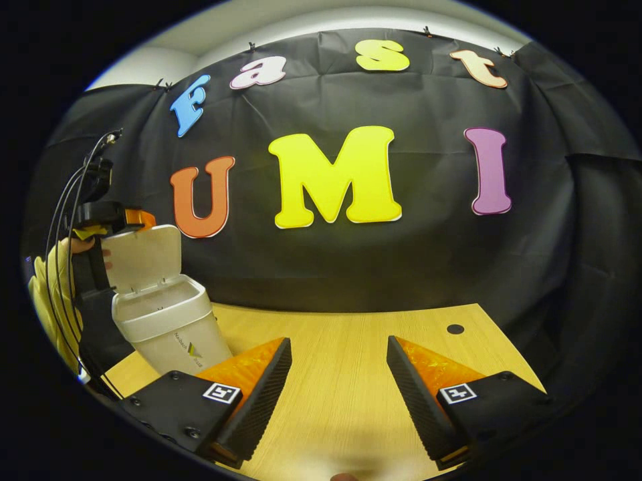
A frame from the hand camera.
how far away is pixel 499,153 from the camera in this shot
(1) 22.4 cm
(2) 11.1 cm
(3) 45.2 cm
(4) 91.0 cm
3
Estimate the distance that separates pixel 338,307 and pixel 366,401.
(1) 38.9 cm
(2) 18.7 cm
1
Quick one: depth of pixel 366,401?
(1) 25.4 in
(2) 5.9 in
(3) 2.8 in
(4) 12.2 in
4
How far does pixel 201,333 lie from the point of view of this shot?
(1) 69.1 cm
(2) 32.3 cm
2
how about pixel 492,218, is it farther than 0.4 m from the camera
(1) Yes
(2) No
1
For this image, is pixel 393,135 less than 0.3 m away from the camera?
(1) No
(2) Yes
1
